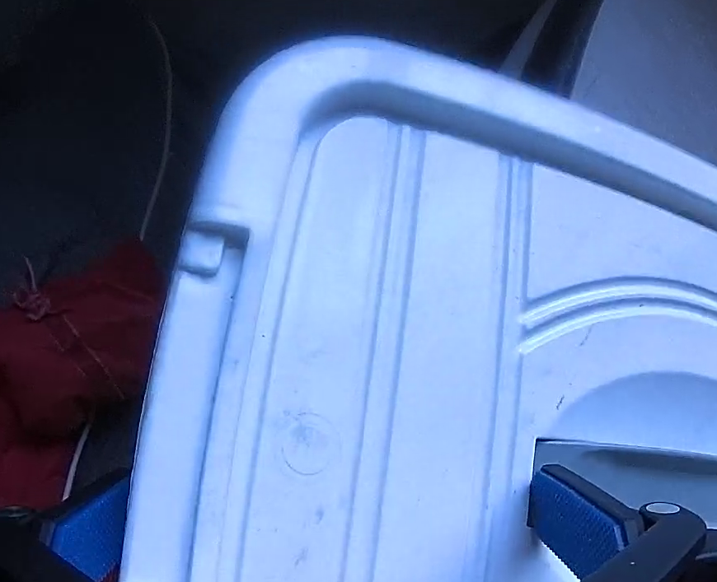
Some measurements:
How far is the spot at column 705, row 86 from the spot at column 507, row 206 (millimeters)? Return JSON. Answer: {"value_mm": 232}
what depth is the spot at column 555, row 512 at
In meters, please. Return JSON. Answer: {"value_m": 0.126}
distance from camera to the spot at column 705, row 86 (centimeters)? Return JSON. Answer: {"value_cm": 29.4}
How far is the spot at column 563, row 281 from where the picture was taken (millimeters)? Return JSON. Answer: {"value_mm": 152}
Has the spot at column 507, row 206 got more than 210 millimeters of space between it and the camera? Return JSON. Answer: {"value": false}
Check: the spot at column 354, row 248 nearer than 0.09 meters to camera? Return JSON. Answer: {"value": false}
